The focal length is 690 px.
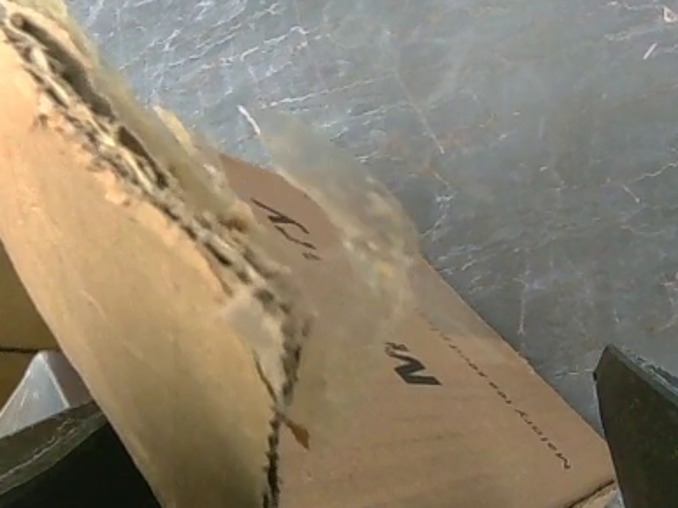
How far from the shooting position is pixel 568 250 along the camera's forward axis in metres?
0.29

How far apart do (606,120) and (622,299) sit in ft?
0.26

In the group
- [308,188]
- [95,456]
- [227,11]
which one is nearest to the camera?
[95,456]

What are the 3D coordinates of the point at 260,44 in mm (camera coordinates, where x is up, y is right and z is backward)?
(124, -46, -417)

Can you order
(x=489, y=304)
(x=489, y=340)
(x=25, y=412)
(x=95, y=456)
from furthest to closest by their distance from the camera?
(x=489, y=304), (x=489, y=340), (x=25, y=412), (x=95, y=456)

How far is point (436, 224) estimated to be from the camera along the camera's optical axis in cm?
32.5

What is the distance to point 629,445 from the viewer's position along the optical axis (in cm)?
12.4

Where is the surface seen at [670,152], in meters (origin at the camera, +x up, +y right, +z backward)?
(0.042, 0.137, -0.272)

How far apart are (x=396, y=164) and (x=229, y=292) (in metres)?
0.28

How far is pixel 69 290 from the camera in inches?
3.15

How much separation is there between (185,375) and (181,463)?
11mm

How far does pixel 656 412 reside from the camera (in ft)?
0.36

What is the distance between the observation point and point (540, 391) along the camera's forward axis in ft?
0.83

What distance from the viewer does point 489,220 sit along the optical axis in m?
0.31

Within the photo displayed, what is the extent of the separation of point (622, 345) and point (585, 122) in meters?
0.10

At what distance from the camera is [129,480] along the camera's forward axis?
11.1 cm

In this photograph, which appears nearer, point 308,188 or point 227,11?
point 308,188

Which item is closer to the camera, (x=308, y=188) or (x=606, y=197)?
(x=606, y=197)

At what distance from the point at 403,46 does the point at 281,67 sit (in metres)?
0.08

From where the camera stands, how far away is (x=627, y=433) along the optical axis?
125 mm

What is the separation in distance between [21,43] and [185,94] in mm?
383

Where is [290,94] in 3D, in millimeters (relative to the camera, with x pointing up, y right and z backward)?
(90, -26, -395)

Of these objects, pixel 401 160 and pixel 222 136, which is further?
pixel 222 136
